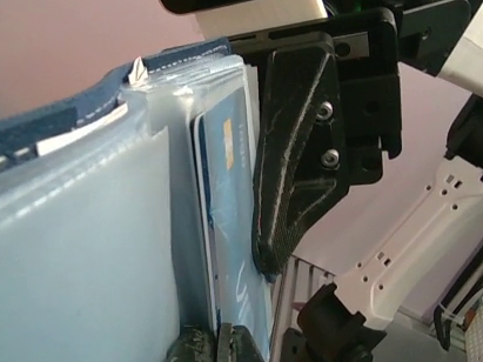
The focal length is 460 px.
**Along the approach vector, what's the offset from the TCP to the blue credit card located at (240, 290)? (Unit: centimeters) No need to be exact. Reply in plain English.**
Something like 2 centimeters.

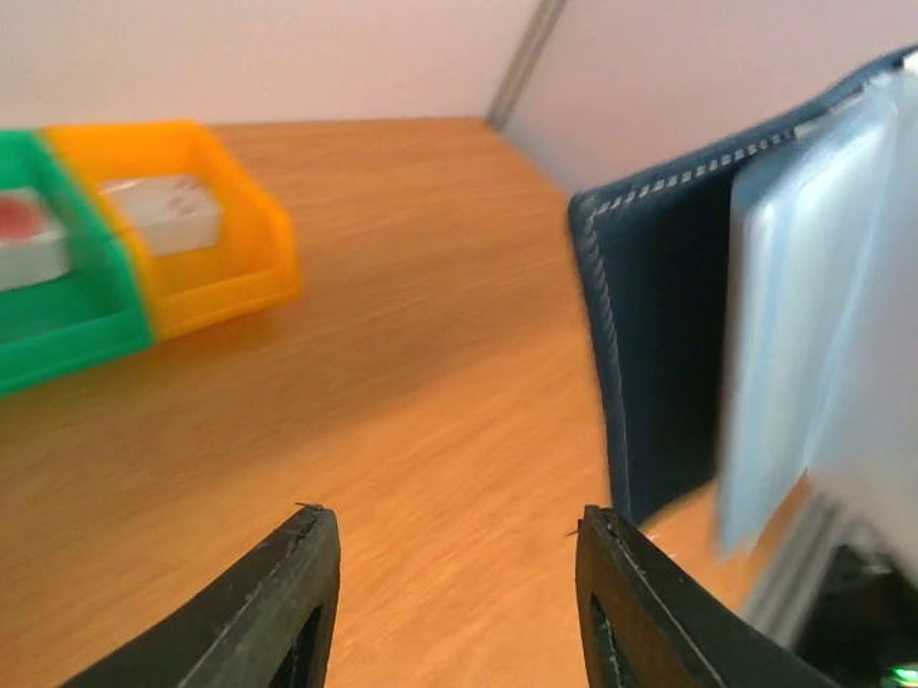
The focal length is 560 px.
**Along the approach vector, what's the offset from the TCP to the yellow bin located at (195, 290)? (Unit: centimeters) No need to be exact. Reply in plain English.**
Something like 30 centimeters.

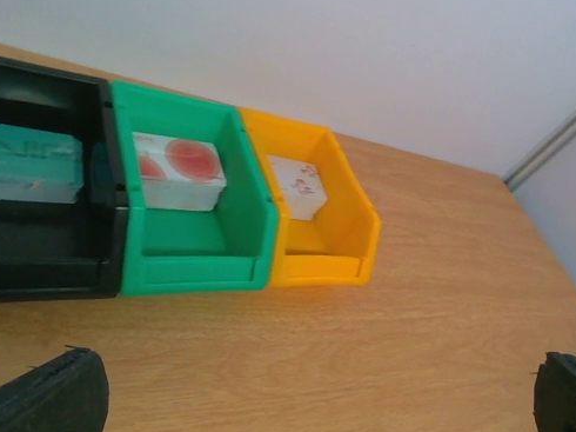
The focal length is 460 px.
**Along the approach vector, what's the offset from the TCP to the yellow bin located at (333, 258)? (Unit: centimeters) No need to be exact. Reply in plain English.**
Something like 30 centimeters.

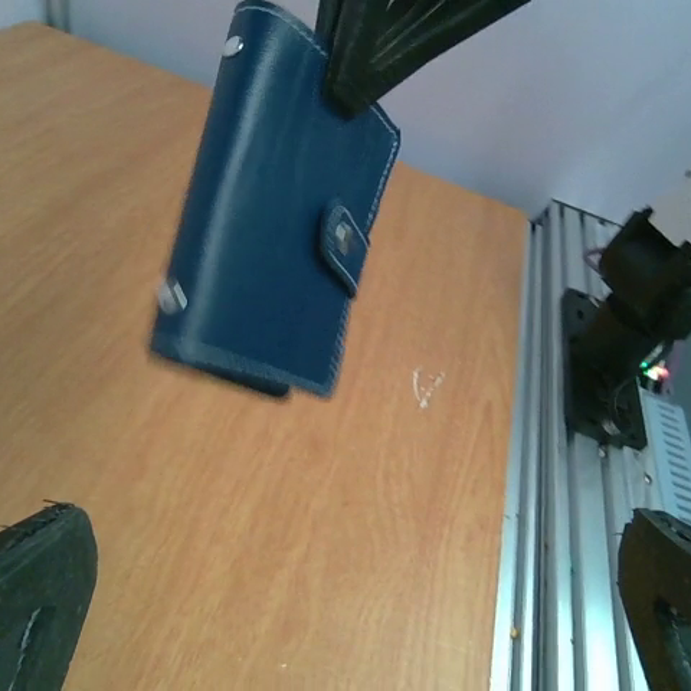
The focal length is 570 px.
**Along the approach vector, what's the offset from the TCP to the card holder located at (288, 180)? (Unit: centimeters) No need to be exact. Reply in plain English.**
Something like 10 centimeters.

